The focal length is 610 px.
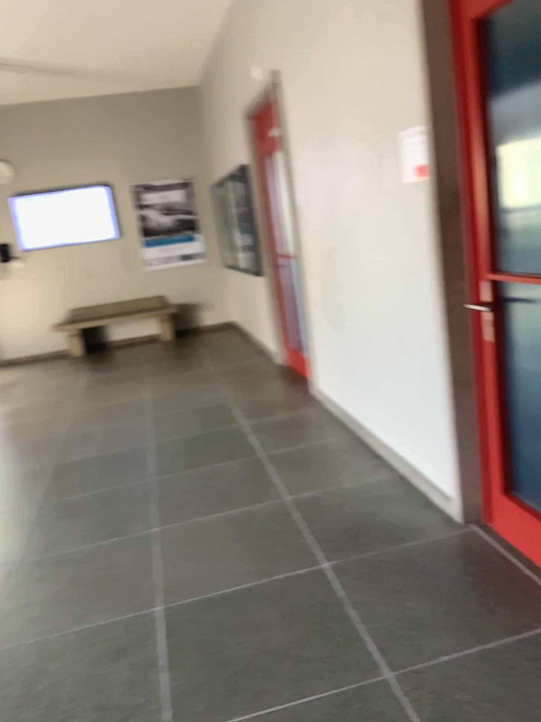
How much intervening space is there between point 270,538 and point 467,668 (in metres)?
1.11

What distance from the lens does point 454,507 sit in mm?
2740

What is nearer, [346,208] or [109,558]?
[109,558]

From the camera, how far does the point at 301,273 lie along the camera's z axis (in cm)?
463

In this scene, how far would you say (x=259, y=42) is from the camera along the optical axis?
4.57m

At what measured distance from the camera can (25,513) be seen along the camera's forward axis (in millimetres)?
3447

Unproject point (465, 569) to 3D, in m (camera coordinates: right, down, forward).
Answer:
(0.75, 0.82, 2.35)

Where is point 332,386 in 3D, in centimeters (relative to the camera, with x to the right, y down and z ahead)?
(43, 20, 432)

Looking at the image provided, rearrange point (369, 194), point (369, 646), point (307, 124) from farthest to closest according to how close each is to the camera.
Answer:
point (307, 124), point (369, 194), point (369, 646)

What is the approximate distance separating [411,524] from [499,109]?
5.71 feet

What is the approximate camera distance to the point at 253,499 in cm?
321

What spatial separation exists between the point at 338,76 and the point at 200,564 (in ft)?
8.31

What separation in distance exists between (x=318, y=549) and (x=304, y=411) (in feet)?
6.30

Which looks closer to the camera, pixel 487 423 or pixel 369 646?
pixel 369 646

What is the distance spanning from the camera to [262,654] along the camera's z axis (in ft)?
6.73

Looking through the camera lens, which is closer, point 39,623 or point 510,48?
point 510,48

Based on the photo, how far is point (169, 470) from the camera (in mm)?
3744

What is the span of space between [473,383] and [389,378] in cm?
76

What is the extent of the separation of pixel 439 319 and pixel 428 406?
0.48 m

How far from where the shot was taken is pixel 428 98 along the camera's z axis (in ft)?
7.58

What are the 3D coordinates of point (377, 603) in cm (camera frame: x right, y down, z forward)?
(39, 89, 222)

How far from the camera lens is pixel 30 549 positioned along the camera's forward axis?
3021 mm

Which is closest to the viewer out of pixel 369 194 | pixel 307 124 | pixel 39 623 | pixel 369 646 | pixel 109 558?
pixel 369 646
